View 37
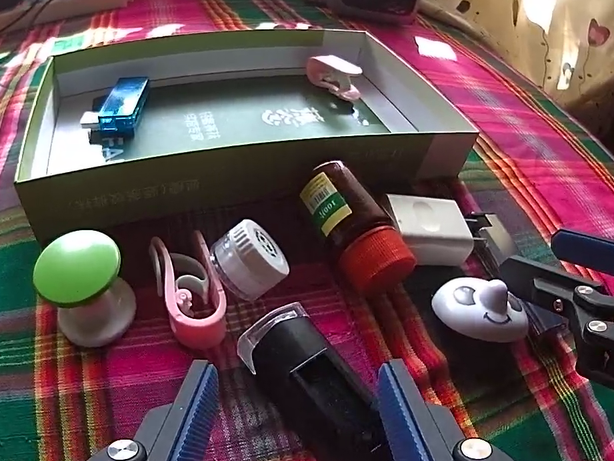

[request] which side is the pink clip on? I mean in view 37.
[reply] left
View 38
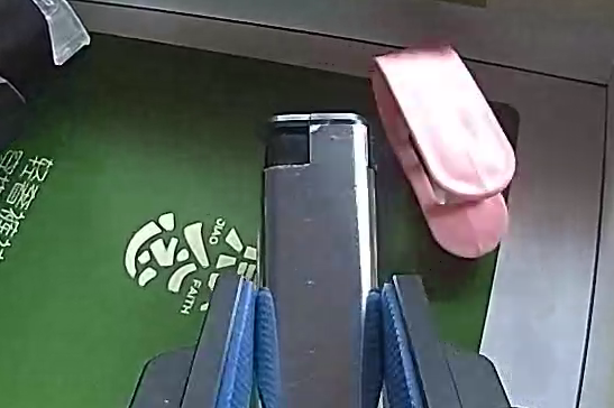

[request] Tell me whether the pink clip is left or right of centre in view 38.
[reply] right
